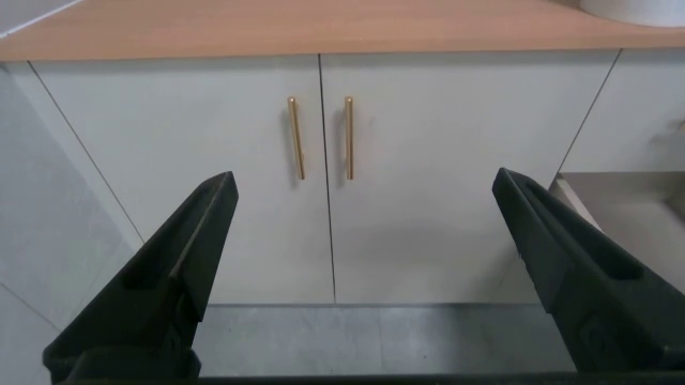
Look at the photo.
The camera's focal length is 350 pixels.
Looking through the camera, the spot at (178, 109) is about 21 in away.
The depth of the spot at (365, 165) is 24 in.
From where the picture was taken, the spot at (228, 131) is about 22 in away.
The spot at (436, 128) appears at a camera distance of 22 in.
